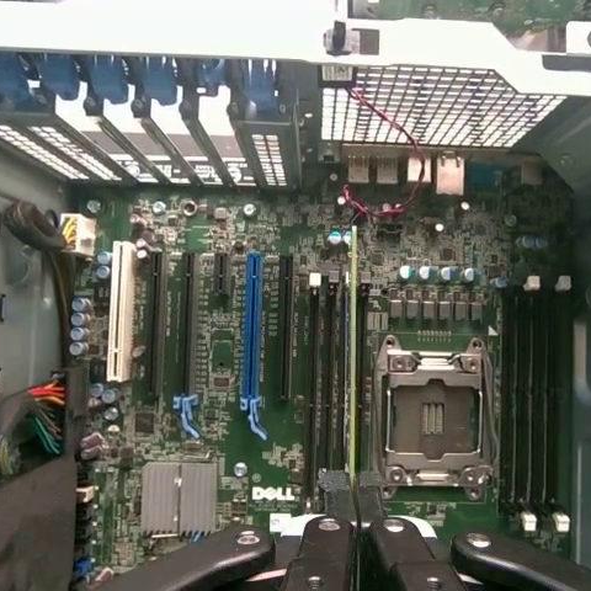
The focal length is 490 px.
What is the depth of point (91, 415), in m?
0.305
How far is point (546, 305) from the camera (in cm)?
31.4
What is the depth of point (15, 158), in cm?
25.7
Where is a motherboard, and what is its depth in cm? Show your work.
Pixel: (250, 320)
Opposite edges: (92, 377), (555, 356)
Span in the image = sqrt((555 - 92)^2 + (377 - 356)^2) = 463 px
True span: about 29.7 cm
Distance = focal length * true span / span in the image = 490 * 29.7 / 463 = 31.4 cm
